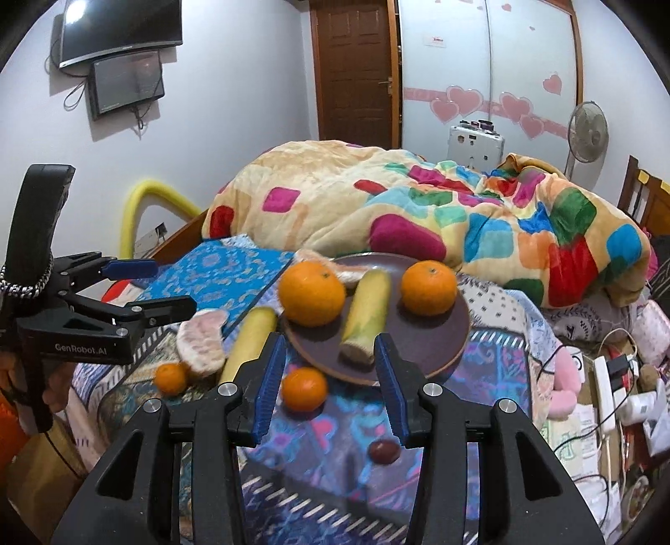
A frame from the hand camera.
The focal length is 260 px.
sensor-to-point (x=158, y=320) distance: 0.14 m
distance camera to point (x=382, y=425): 0.18 m
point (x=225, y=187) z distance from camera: 0.75 m
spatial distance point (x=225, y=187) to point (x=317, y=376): 0.74 m
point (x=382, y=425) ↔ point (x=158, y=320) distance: 0.18 m
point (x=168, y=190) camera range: 1.13 m
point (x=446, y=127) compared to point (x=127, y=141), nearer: point (x=127, y=141)
